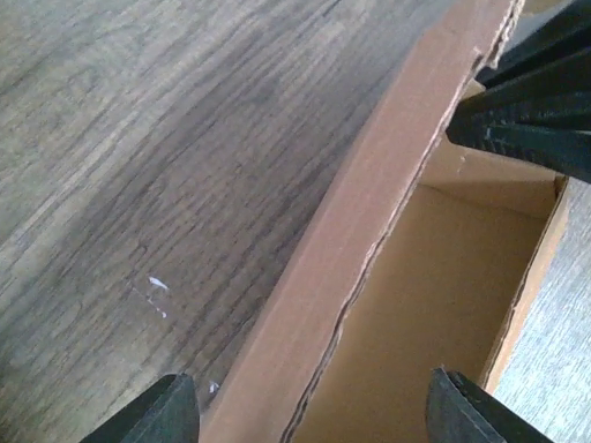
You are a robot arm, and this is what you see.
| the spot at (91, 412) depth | 23.7 cm |
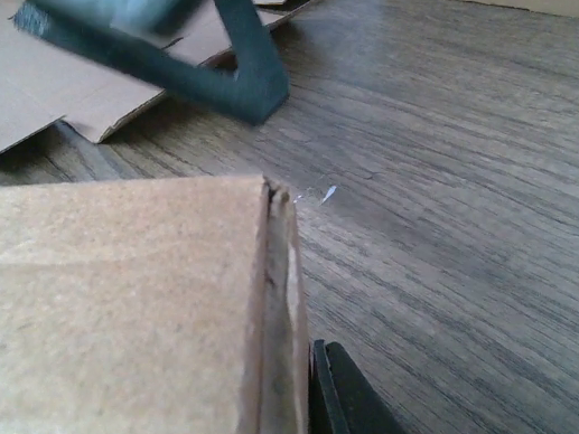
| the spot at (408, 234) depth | 18.3 cm |
